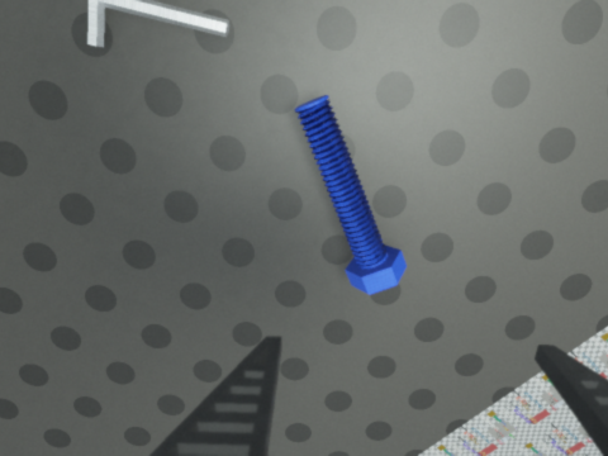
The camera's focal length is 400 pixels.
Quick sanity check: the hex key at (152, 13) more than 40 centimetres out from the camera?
no
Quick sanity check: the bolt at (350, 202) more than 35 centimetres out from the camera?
no
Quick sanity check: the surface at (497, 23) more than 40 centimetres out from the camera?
no
